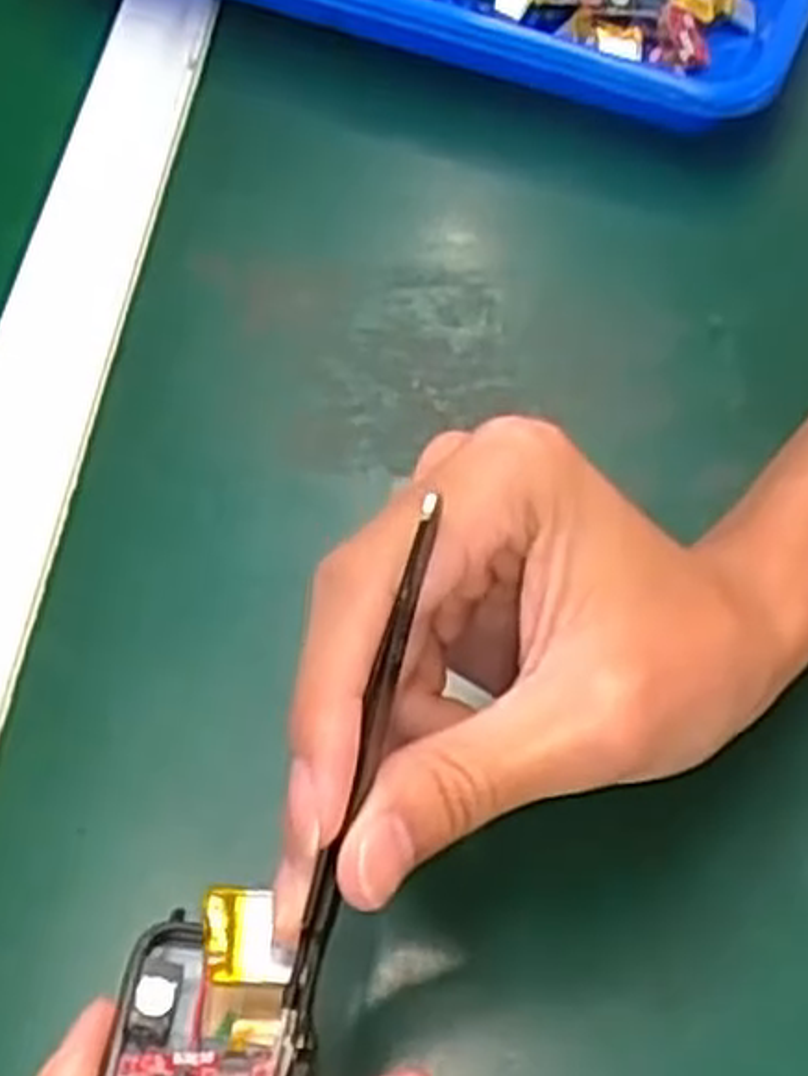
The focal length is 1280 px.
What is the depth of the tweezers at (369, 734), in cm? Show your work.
Edge pixels: (436, 493), (291, 1024)
Physical size across the line of sight ≈ 10.5 cm
Size in pixels = √((436 − 291)² + (1024 − 493)²) = 550 px
Depth = focal length × physical size / size in pixels = 1280 × 10.5 / 550 = 24.4 cm
